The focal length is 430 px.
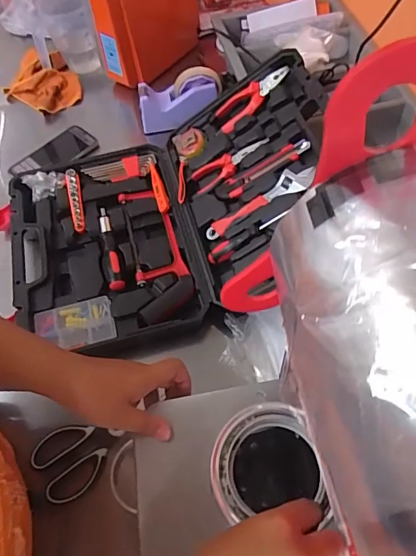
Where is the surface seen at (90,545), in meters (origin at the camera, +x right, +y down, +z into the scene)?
(-0.156, 0.352, 0.575)

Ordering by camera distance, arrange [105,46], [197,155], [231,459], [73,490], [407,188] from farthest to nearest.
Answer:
[105,46] > [197,155] > [73,490] > [231,459] > [407,188]

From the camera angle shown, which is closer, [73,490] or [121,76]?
[73,490]

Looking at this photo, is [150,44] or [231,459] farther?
[150,44]

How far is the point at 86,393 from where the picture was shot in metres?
0.425

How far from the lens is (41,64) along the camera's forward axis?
3.143ft

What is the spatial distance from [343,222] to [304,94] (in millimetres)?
584

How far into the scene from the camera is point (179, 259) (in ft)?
2.220

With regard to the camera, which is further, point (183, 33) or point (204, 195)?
point (183, 33)

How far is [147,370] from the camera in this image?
459mm

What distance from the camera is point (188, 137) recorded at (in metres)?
0.774

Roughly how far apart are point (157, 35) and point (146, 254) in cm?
66.8

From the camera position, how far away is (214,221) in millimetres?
684

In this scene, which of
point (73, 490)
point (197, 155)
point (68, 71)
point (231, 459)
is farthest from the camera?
point (68, 71)

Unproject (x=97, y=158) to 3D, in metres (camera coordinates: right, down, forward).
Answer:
(-0.204, -0.221, 0.799)

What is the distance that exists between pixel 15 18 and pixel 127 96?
0.371 metres

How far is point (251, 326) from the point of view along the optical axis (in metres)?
0.614

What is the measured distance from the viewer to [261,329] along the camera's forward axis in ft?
1.982

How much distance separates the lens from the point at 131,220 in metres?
0.725

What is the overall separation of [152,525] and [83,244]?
0.448 meters

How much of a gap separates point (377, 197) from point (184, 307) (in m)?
0.492

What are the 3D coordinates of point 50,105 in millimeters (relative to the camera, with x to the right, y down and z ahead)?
(-334, -365, 914)

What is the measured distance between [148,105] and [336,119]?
765 millimetres
